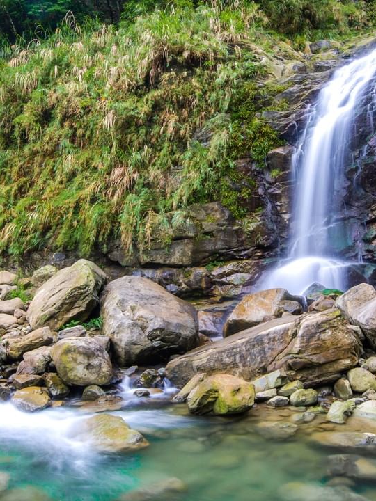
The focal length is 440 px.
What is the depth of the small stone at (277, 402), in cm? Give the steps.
Edge pixels: (266, 402), (289, 400)
Real size: about 26.9 cm
Apparent size = sqrt((289 - 266)^2 + (402 - 400)^2) = 23 px
Distance from the camera = focal length * real size / apparent size = 440 * 26.9 / 23 = 514.6 cm
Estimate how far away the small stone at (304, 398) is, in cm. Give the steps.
Edge pixels: (289, 398), (318, 397)
Real size: about 33.0 cm
Apparent size = sqrt((318 - 289)^2 + (398 - 397)^2) = 29 px
Distance from the camera = focal length * real size / apparent size = 440 * 33.0 / 29 = 500.7 cm
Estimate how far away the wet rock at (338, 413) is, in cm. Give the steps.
Edge pixels: (328, 408), (354, 408)
Real size: about 27.0 cm
Apparent size = 354 - 328 = 26 px
Distance from the camera = focal length * real size / apparent size = 440 * 27.0 / 26 = 456.9 cm
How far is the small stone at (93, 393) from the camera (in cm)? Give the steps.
Edge pixels: (82, 393), (105, 393)
Real size: about 30.1 cm
Apparent size = 105 - 82 = 23 px
Distance from the camera = focal length * real size / apparent size = 440 * 30.1 / 23 = 575.8 cm
